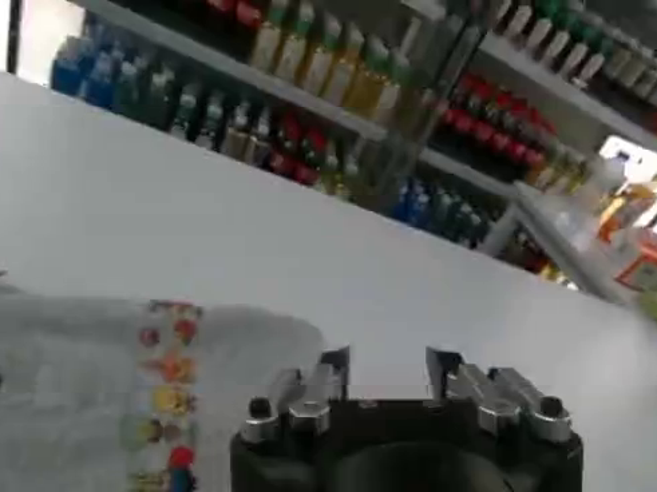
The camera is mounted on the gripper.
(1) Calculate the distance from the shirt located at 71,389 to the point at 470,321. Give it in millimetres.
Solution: 387 millimetres
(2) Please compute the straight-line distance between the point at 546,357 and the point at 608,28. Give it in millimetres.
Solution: 1233 millimetres
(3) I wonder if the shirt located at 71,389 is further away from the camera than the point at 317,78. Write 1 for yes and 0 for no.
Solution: 0
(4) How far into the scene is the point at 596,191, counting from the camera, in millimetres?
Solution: 1056 millimetres
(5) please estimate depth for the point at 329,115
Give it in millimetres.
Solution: 1274 millimetres
